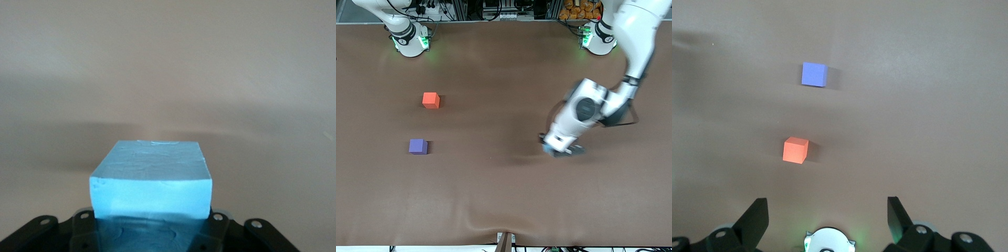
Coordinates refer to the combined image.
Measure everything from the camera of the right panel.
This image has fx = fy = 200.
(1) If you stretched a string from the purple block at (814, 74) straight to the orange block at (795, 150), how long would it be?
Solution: 231 mm
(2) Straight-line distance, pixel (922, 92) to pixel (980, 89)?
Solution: 162 mm
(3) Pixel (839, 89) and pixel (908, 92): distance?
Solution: 206 mm
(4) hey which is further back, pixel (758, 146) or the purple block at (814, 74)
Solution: pixel (758, 146)
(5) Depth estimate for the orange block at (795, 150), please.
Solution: 613 mm
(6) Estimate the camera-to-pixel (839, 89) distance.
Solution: 623 mm
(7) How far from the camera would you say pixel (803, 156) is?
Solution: 630 mm
